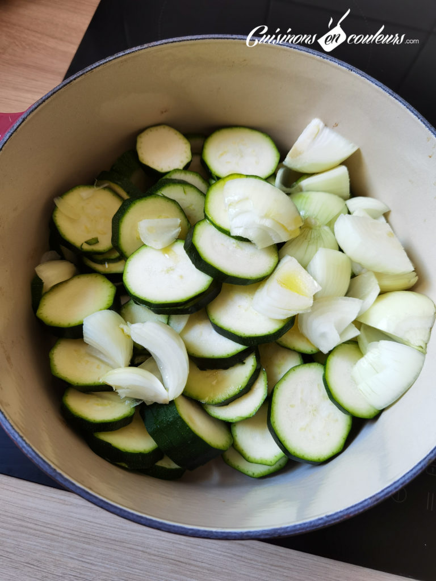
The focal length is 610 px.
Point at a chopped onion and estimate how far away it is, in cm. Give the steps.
Pixel: (164, 353)
Opposite edges: (146, 321), (184, 388)
Span in pixels = √((184 - 146)² + (388 - 321)²) = 77 px
Actual span ≈ 4.1 cm
Depth = focal length × actual span / span in pixels = 610 × 4.1 / 77 = 32.5 cm
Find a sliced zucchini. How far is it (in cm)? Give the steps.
Pixel: (306, 416)
Opposite edges: (292, 367), (320, 462)
Span in pixels = √((320 - 292)² + (462 - 367)²) = 99 px
Actual span ≈ 5.4 cm
Depth = focal length × actual span / span in pixels = 610 × 5.4 / 99 = 33.3 cm
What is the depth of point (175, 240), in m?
0.350
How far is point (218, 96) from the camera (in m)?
0.376
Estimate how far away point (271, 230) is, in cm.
32.8
